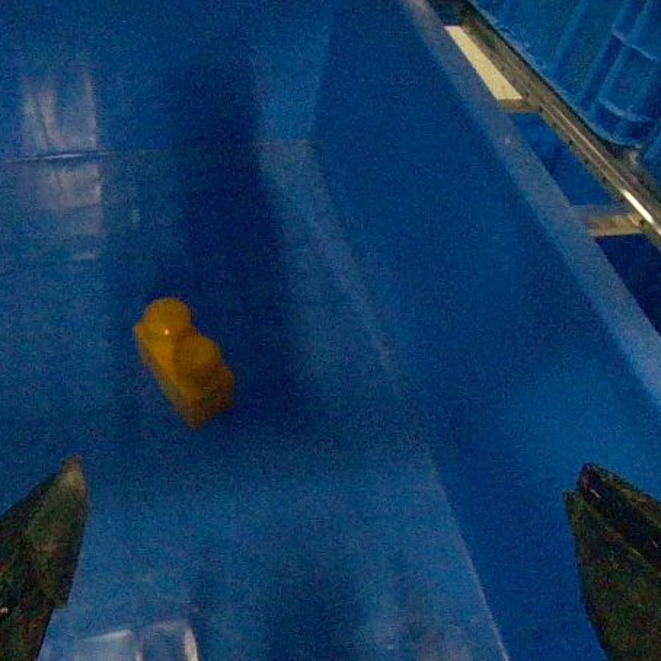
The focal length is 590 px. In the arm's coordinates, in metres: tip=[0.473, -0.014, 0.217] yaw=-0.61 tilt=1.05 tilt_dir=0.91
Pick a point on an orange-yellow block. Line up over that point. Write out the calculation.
Orange-yellow block: pixel (182, 357)
Spot straight below the gripper: (261, 634)
Error right in the picture ≈ -0.045 m
Error up in the picture ≈ 0.142 m
Picture right, in the arm's axes = (cos(yaw), sin(yaw)) = (cos(-0.61), sin(-0.61)) = (0.820, -0.573)
Picture up, in the arm's axes = (-sin(yaw), cos(yaw)) = (0.573, 0.820)
Move = error right × picture right + error up × picture up = -0.045 × (0.820, -0.573) + 0.142 × (0.573, 0.820) = (0.044, 0.142) m
New position = tip + move = (0.473, -0.014) + (0.044, 0.142) = (0.517, 0.128) m
Length of the move = √(0.044² + 0.142²) = 0.149 m
Lined up to begin with (within 0.02 m)? 0.149 ≥ 0.02, so no
